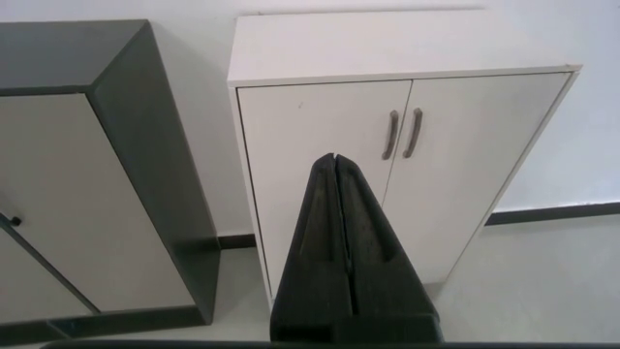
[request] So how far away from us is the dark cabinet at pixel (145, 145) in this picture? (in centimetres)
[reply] It's roughly 53.6 cm from the lens.
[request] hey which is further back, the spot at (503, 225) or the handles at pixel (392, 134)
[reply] Looks like the spot at (503, 225).
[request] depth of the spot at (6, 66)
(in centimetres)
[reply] About 42.1 cm.
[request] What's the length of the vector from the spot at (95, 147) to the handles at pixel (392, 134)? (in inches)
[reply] Roughly 17.1 in.
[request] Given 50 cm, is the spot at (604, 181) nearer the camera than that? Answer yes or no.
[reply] no
